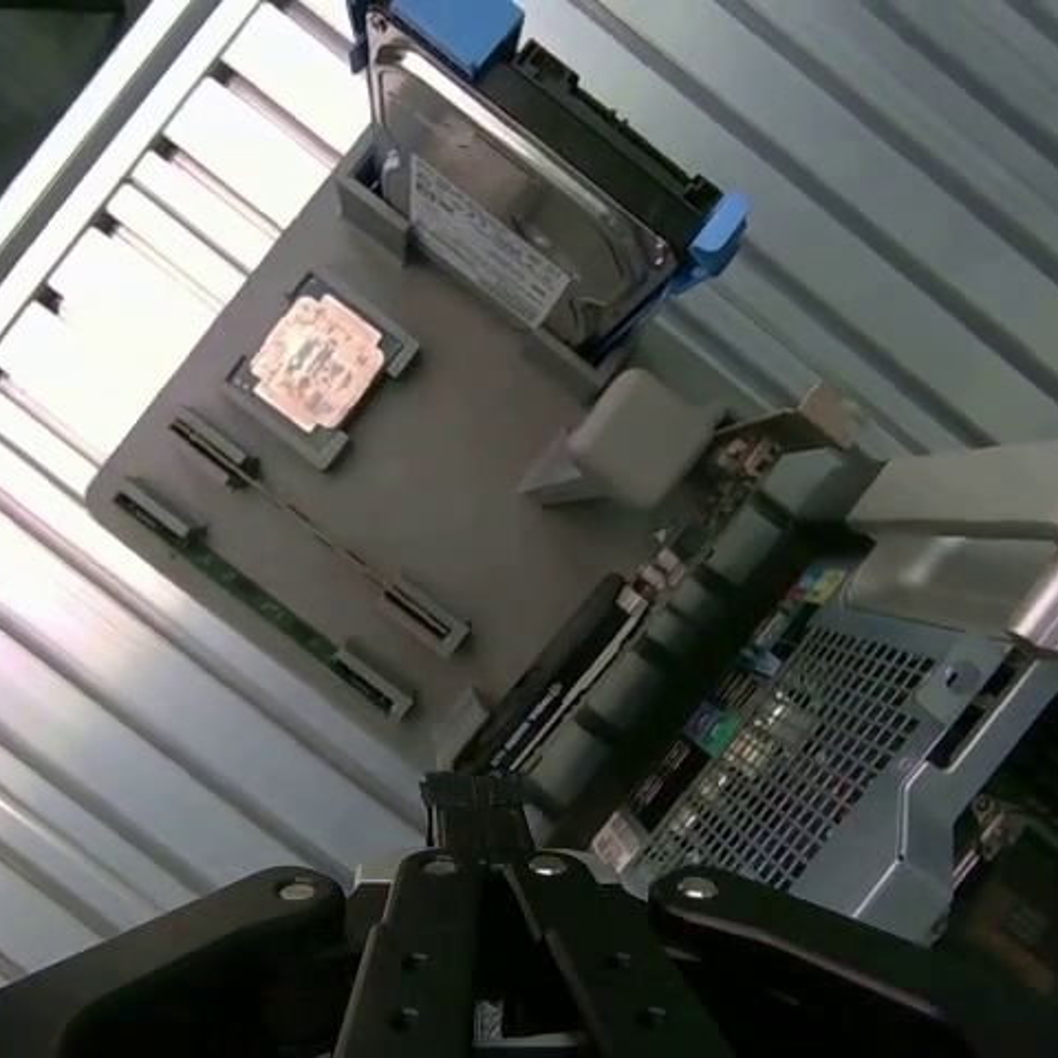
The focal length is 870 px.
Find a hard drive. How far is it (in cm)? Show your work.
Pixel: (532, 192)
Opposite edges: (359, 38), (669, 297)
Apparent span = sqrt((669 - 359)^2 + (297 - 38)^2) = 404 px
Real span: about 10.9 cm
Depth = focal length * real span / apparent span = 870 * 10.9 / 404 = 23.5 cm
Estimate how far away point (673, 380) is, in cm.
36.3
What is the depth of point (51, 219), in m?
0.364
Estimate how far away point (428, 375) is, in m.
0.358
